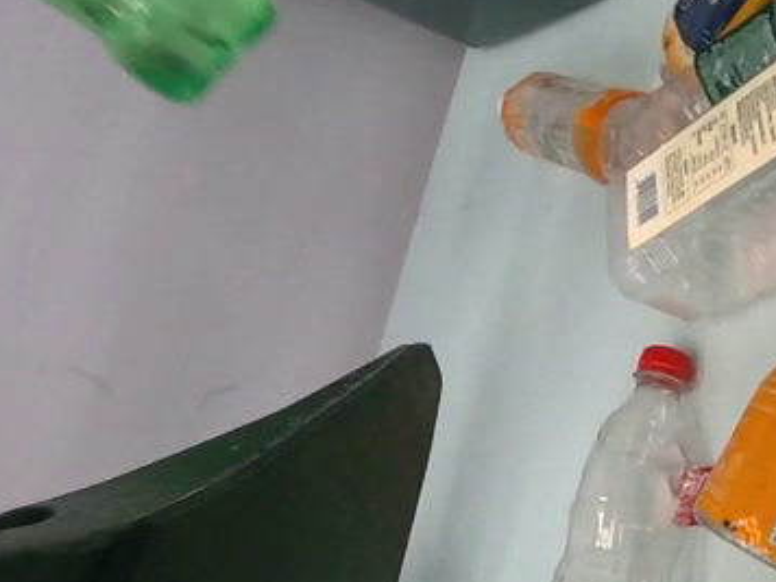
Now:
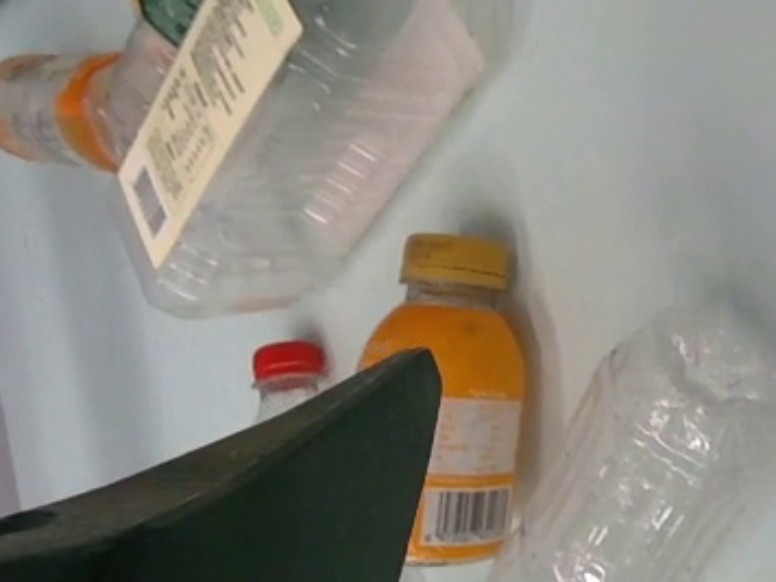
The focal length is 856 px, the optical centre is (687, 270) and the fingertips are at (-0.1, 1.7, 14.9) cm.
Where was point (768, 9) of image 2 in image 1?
out of view
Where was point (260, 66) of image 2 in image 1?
out of view
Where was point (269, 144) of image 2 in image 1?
[773, 185]
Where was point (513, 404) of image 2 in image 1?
out of view
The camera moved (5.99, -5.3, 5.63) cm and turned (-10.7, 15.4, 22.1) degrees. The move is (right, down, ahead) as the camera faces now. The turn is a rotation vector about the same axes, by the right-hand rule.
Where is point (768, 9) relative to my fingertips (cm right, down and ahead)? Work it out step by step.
Match in image 1: out of view, so can't triangulate
Depth ≈ 27.1 cm
Right of the camera = (x - centre x) × depth / focal length = (768 - 687) × 27.1 / 856 = 2.6 cm
Down from the camera = (y - centre y) × depth / focal length = (9 - 270) × 27.1 / 856 = -8.3 cm
Offset = (right, down, depth) - fingertips = (2.6, -8.3, 27.1) - (-0.1, 1.7, 14.9) = (2.7, -10.0, 12.2) cm
Between the fingers? no
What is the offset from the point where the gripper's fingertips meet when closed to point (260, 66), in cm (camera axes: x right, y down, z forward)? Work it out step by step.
Match in image 1: out of view, so can't triangulate
Depth ≈ 29.1 cm
Right of the camera ≈ -14.7 cm
Down from the camera ≈ -7.0 cm
Offset = (right, down, depth) - fingertips = (-14.7, -7.0, 29.1) - (-0.1, 1.7, 14.9) = (-14.6, -8.7, 14.2) cm
Between the fingers? no
